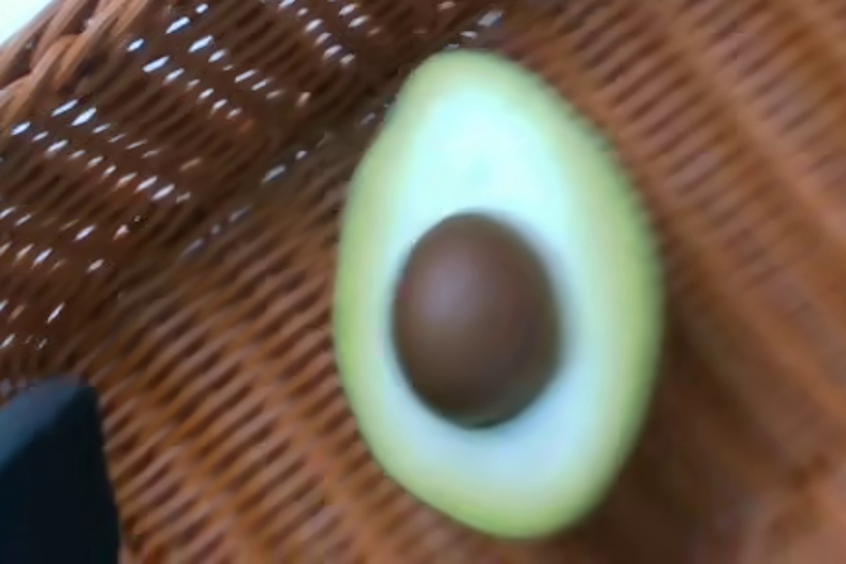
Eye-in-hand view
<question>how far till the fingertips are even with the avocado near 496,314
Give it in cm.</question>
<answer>6.0</answer>
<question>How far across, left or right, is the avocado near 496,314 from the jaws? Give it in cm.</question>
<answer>left: 0.5</answer>
